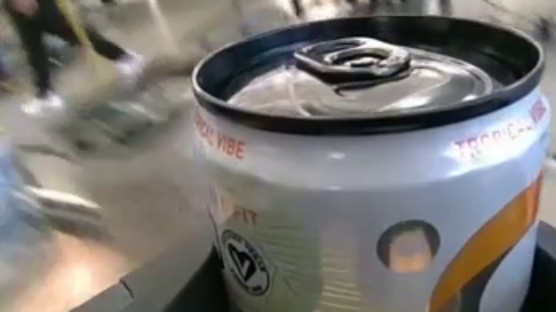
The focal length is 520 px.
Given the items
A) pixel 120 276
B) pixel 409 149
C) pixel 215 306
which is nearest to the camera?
pixel 409 149

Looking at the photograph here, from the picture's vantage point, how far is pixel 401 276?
0.229 ft

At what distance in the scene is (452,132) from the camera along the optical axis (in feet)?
0.210

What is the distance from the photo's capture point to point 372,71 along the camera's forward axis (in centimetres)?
8.1

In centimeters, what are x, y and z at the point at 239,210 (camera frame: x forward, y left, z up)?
(7.4, 0.5, -0.8)

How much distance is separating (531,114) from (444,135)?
0.049 feet

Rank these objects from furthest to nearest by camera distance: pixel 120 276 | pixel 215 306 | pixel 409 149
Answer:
pixel 120 276
pixel 215 306
pixel 409 149

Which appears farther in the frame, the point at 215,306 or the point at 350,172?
the point at 215,306

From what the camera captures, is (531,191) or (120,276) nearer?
(531,191)

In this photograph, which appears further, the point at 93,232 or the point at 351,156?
the point at 93,232

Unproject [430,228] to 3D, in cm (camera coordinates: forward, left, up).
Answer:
(6.7, -2.0, -0.9)

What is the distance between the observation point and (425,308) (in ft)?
0.237

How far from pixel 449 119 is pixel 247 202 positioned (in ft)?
0.096

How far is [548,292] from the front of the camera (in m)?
0.077

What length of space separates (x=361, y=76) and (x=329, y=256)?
0.029 m

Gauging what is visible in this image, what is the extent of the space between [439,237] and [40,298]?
0.374m

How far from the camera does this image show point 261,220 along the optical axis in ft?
0.236

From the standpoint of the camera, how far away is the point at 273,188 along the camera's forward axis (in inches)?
2.70

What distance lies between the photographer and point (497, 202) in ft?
0.224

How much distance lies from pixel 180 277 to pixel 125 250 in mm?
325

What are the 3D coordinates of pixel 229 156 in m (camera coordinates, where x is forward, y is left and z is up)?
(0.072, 0.006, 0.000)

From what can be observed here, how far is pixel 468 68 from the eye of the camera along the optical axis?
82 millimetres

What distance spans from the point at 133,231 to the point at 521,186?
34.7 centimetres
